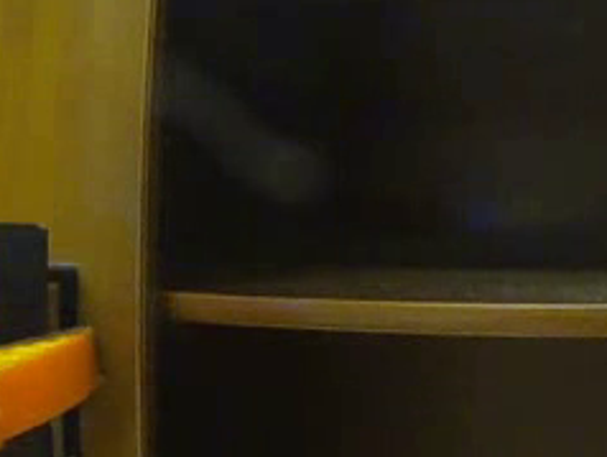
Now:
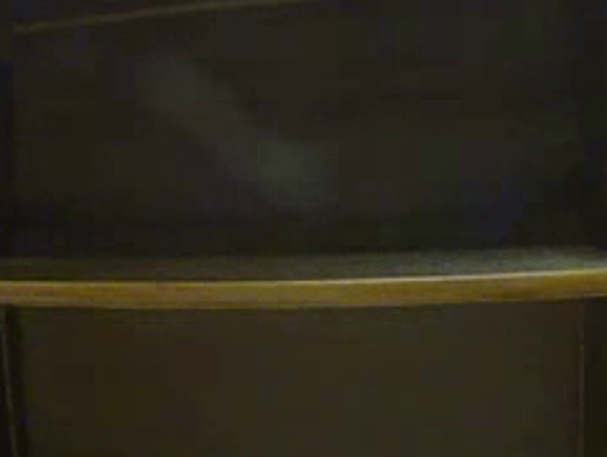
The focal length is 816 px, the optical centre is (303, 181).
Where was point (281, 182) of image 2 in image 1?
[407, 186]
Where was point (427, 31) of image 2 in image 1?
[569, 24]
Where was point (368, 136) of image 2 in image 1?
[503, 138]
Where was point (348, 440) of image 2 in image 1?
out of view
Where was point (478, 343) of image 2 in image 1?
out of view
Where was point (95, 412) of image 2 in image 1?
[194, 426]
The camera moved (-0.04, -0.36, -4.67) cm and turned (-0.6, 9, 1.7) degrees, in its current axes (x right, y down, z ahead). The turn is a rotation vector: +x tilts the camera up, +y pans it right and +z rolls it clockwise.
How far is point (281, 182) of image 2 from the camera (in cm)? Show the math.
Match in image 1: (407, 186)
Lens distortion: small
With the camera's turn undone = (407, 186) rotated by (0.6, -9, -1.7) degrees = (278, 176)
Parallax in y = 176 - 182 = -6 px, too small to triangulate
Depth by eye ≈ 55.3 cm
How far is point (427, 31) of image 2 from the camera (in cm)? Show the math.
Match in image 1: (569, 24)
Lens distortion: too large to triangulate
Depth by eye ≈ 53.1 cm
